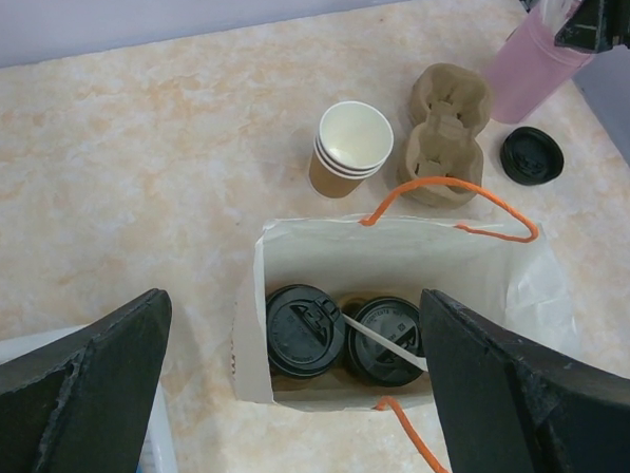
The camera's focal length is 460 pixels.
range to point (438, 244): 38.1 centimetres
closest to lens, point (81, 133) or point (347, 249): point (347, 249)
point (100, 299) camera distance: 50.7 centimetres
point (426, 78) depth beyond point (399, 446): 11.8 centimetres
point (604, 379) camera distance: 8.0 centimetres
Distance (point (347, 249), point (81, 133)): 40.7 centimetres
